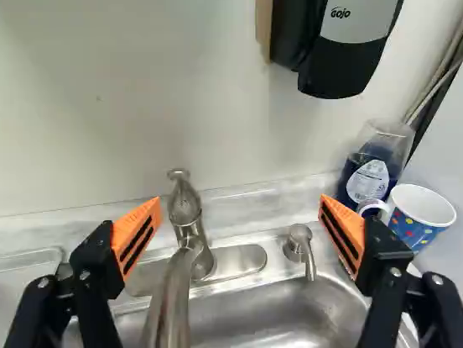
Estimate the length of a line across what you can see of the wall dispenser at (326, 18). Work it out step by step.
Real span ≈ 13.0 cm
Endpoints: (273, 15), (393, 23)
Apparent span = √((393 − 273)² + (23 − 15)²) = 120 px
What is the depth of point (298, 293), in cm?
37.7
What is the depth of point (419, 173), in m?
0.36
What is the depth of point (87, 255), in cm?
10.5
